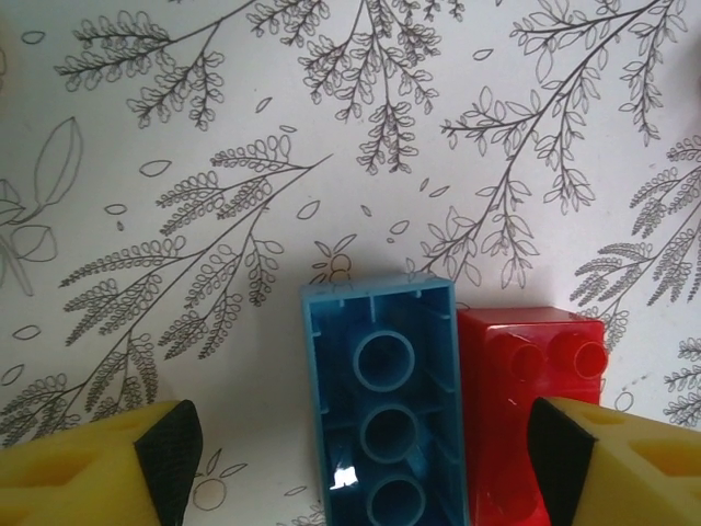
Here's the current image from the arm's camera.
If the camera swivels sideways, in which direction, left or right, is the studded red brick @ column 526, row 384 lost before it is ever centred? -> left
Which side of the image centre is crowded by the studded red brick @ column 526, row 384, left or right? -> right
